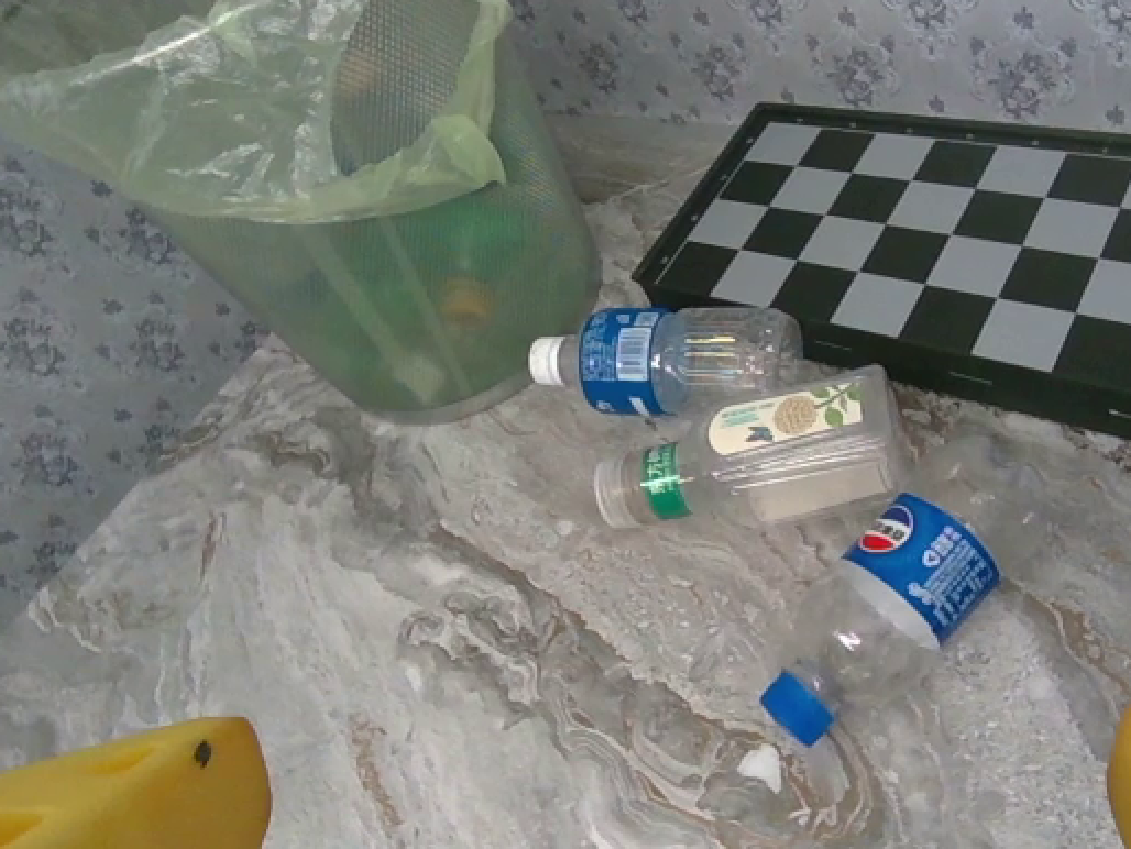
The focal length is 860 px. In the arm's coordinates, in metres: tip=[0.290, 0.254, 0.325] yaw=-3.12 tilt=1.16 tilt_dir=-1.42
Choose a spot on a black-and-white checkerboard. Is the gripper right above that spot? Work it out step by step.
Black-and-white checkerboard: at (1028, 262)
Where the gripper would land: below the picture
Error right in the picture ≈ 0.122 m
Error up in the picture ≈ 0.328 m
Picture right, in the arm's axes = (cos(yaw), sin(yaw)) = (cos(-3.12), sin(-3.12)) = (-1.000, -0.022)
Picture up, in the arm's axes = (-sin(yaw), cos(yaw)) = (0.022, -1.000)
Move = error right · picture right + error up · picture up = 0.122 · (-1.000, -0.022) + 0.328 · (0.022, -1.000) = (-0.115, -0.331) m
New position = tip + move = (0.290, 0.254) + (-0.115, -0.331) = (0.175, -0.077) m
Length of the move = √((-0.115)² + (-0.331)²) = 0.350 m
Lined up (within 0.02 m)? 0.350 ≥ 0.02, so no
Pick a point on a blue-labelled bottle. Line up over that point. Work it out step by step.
Blue-labelled bottle: at (665, 359)
Where the gripper would land: below the picture
Error right in the picture ≈ -0.078 m
Error up in the picture ≈ 0.303 m
Picture right, in the arm's axes = (cos(yaw), sin(yaw)) = (cos(-3.12), sin(-3.12)) = (-1.000, -0.022)
Picture up, in the arm's axes = (-sin(yaw), cos(yaw)) = (0.022, -1.000)
Move = error right · picture right + error up · picture up = -0.078 · (-1.000, -0.022) + 0.303 · (0.022, -1.000) = (0.085, -0.301) m
New position = tip + move = (0.290, 0.254) + (0.085, -0.301) = (0.375, -0.047) m
Length of the move = √(0.085² + (-0.301)²) = 0.313 m
Lined up to begin with (within 0.02 m)? 0.313 ≥ 0.02, so no
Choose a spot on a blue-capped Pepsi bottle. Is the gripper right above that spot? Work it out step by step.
Blue-capped Pepsi bottle: at (896, 599)
Where the gripper would land: below the picture
Error right in the picture ≈ 0.019 m
Error up in the picture ≈ 0.142 m
Picture right, in the arm's axes = (cos(yaw), sin(yaw)) = (cos(-3.12), sin(-3.12)) = (-1.000, -0.022)
Picture up, in the arm's axes = (-sin(yaw), cos(yaw)) = (0.022, -1.000)
Move = error right · picture right + error up · picture up = 0.019 · (-1.000, -0.022) + 0.142 · (0.022, -1.000) = (-0.016, -0.142) m
New position = tip + move = (0.290, 0.254) + (-0.016, -0.142) = (0.274, 0.112) m
Length of the move = √((-0.016)² + (-0.142)²) = 0.143 m
Lined up (within 0.02 m)? 0.143 ≥ 0.02, so no
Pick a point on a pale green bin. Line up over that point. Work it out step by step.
Pale green bin: at (392, 229)
Where the gripper would land: below the picture
Error right in the picture ≈ -0.192 m
Error up in the picture ≈ 0.333 m
Picture right, in the arm's axes = (cos(yaw), sin(yaw)) = (cos(-3.12), sin(-3.12)) = (-1.000, -0.022)
Picture up, in the arm's axes = (-sin(yaw), cos(yaw)) = (0.022, -1.000)
Move = error right · picture right + error up · picture up = -0.192 · (-1.000, -0.022) + 0.333 · (0.022, -1.000) = (0.199, -0.329) m
New position = tip + move = (0.290, 0.254) + (0.199, -0.329) = (0.489, -0.075) m
Length of the move = √(0.199² + (-0.329)²) = 0.385 m
Lined up to begin with (within 0.02 m)? 0.385 ≥ 0.02, so no
